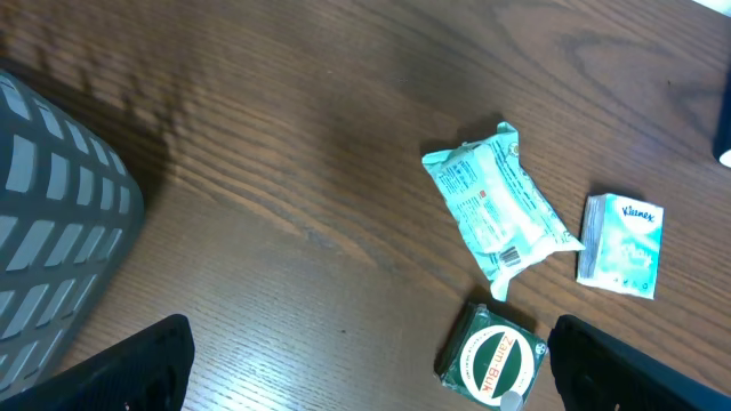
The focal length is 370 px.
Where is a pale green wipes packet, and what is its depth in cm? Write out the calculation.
Position in the image: (514, 232)
Edge pixels: (470, 143), (534, 263)
Apparent span = √((534 - 470)² + (263 - 143)²) = 136 px
Actual span ≈ 10.0 cm
Depth = focal length · actual span / apparent span = 370 · 10.0 / 136 = 27.2 cm
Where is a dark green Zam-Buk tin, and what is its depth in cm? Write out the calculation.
Position in the image: (488, 364)
Edge pixels: (450, 338), (533, 381)
Apparent span = √((533 - 450)² + (381 - 338)²) = 93 px
Actual span ≈ 6.5 cm
Depth = focal length · actual span / apparent span = 370 · 6.5 / 93 = 25.9 cm
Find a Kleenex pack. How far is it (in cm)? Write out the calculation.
Position in the image: (623, 220)
Edge pixels: (614, 290), (627, 197)
Apparent span = √((627 - 614)² + (290 - 197)²) = 94 px
Actual span ≈ 7.4 cm
Depth = focal length · actual span / apparent span = 370 · 7.4 / 94 = 29.1 cm
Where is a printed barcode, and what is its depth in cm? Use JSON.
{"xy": [508, 257], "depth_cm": 27.3}
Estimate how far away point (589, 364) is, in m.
0.076
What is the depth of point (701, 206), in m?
0.329
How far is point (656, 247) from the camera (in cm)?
28.6
